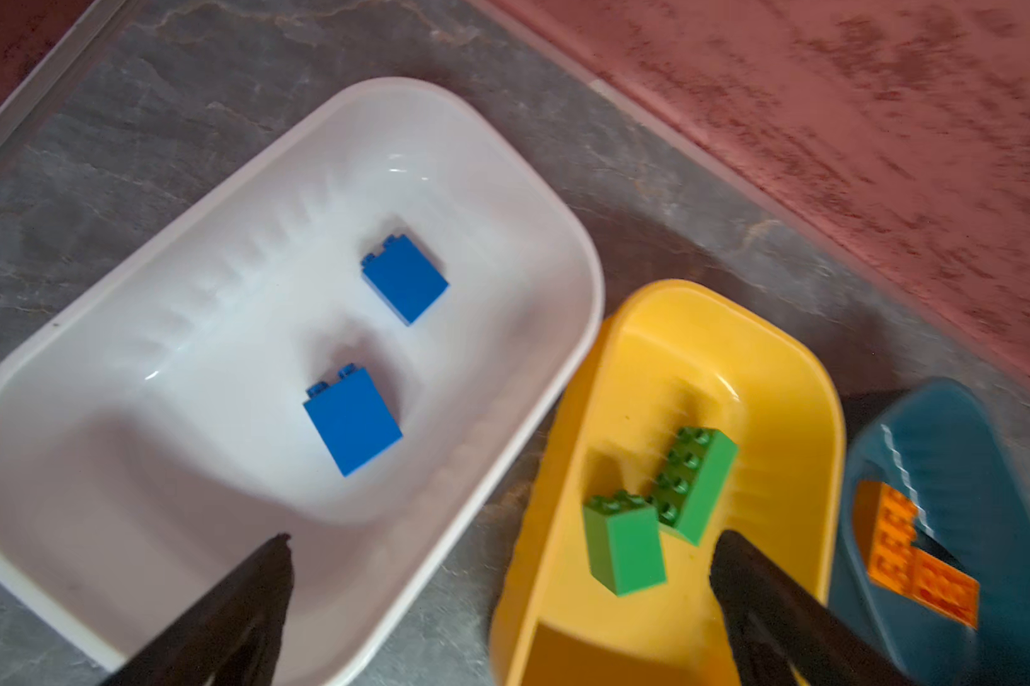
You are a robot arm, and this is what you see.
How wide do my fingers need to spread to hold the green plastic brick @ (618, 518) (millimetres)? Around 40 mm
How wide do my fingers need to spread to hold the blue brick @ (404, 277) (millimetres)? Around 38 mm
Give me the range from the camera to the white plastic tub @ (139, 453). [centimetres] Around 20.2 cm
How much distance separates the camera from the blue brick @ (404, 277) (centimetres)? Around 23.8 cm
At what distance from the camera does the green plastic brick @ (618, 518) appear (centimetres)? Around 23.5 cm
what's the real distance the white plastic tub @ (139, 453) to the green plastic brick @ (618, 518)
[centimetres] Around 24.3 cm
